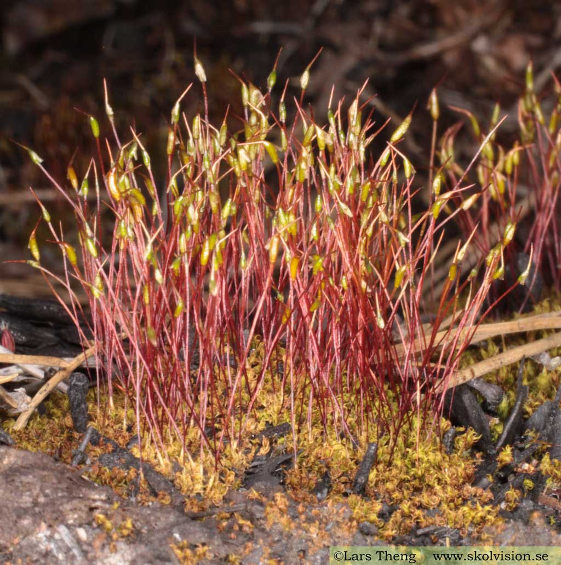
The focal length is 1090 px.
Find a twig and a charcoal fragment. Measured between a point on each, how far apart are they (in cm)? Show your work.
Twig: at (52, 386), depth: about 10.1 cm
Charcoal fragment: at (514, 412), depth: about 9.7 cm
Difference across the image: about 4.2 cm
Depth difference = 10.1 - 9.7 = 0.4 cm
Straight-line distance = sqrt(difference across the image^2 + depth difference^2) = sqrt(4.2^2 + 0.4^2) = 4.2 cm
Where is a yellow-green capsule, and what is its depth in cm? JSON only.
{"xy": [113, 184], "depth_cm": 9.4}
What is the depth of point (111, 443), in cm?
9.7
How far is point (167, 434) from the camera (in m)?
0.098
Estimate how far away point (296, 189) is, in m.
0.096
